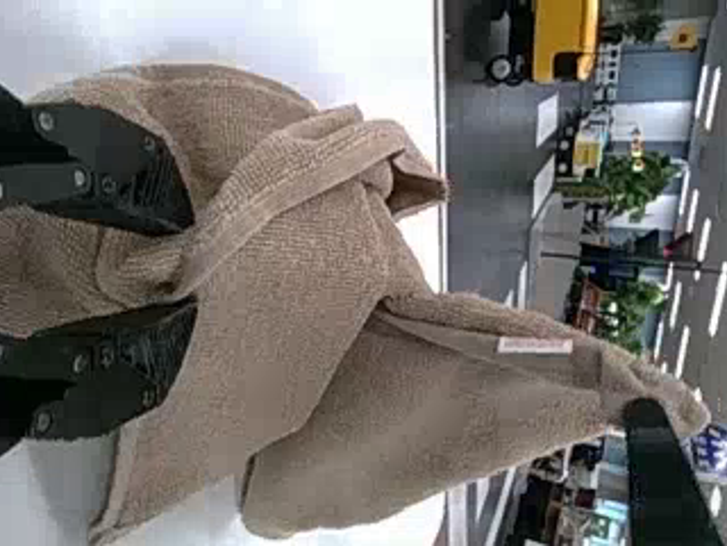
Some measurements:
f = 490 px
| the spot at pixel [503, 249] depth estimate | 4.99 m. |
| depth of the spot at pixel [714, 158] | 9.40 m. |
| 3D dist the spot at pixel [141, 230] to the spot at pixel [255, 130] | 0.07 m. |
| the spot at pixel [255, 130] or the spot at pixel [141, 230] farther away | The spot at pixel [255, 130]. |
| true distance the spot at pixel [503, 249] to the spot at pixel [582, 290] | 7.40 m. |
